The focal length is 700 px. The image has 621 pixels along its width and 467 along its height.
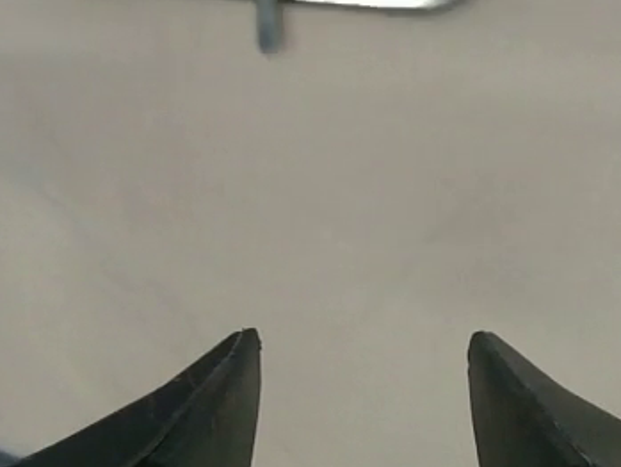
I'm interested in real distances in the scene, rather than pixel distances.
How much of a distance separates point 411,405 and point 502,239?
11.0 centimetres

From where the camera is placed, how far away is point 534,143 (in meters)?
0.291

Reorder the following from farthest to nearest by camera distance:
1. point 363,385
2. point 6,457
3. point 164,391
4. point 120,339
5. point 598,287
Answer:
1. point 6,457
2. point 120,339
3. point 363,385
4. point 598,287
5. point 164,391

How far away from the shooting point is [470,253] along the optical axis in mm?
323

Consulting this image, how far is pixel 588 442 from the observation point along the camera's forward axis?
0.270 ft

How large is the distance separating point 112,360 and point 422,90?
28.2cm

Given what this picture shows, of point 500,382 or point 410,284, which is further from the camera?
point 410,284

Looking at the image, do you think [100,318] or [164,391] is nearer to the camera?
[164,391]

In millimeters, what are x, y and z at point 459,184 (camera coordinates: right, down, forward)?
(68, -22, 314)

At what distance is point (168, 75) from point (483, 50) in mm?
164

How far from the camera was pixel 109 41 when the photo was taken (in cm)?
37.8

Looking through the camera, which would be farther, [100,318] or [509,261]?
[100,318]

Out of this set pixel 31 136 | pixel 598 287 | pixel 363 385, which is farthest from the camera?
pixel 31 136

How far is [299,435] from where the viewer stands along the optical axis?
1.362ft

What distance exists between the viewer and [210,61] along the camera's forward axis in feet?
1.156

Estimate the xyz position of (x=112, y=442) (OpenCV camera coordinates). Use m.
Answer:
(-0.024, 0.026, 0.088)

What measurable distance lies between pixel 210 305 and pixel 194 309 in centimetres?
1.3

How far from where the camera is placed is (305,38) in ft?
1.063

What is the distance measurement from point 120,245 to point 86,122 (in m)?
0.073

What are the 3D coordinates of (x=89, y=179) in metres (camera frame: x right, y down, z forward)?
(-0.127, -0.031, 0.420)

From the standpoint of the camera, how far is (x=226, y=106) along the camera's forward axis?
35.8 centimetres

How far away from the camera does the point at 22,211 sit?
0.457m

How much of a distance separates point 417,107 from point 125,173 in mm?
180
